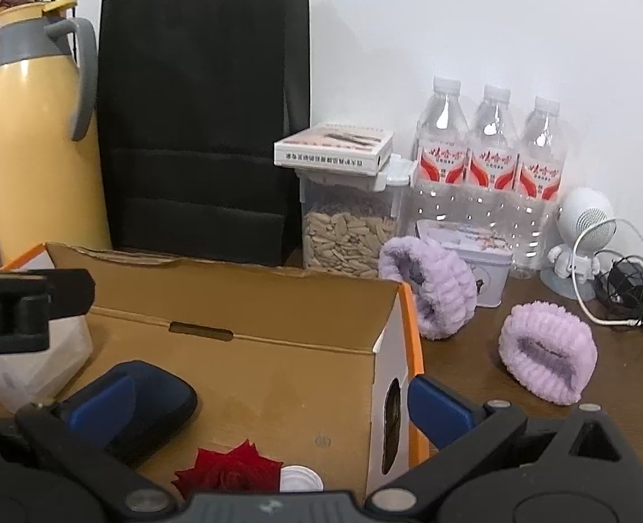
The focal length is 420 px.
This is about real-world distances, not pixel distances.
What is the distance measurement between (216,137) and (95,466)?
424mm

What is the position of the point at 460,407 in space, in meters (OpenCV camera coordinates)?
(0.038, 0.038, 0.104)

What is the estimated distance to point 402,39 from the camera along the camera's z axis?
45.7cm

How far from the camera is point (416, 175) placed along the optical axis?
1.545 ft

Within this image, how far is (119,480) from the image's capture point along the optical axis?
57 mm

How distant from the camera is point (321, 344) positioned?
342 mm

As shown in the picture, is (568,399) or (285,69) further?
(285,69)

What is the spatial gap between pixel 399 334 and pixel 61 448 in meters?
0.234

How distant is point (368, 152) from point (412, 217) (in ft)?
0.441

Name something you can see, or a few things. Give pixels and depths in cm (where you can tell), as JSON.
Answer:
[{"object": "small white cap", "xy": [300, 479], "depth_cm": 21.2}, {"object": "open cardboard box", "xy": [249, 305], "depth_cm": 33.3}, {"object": "clear plastic container", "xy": [40, 367]}, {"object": "dark blue case", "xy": [153, 407], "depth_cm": 23.4}]

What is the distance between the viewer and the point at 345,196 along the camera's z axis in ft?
1.382

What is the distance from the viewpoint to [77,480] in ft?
0.181

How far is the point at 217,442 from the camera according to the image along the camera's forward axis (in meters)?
0.246

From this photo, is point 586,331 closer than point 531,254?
Yes

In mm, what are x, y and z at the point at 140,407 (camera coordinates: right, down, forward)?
(-110, 90, 231)

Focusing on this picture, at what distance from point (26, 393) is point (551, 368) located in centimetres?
39.6

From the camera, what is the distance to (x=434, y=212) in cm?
48.4

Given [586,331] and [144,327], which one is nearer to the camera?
[586,331]
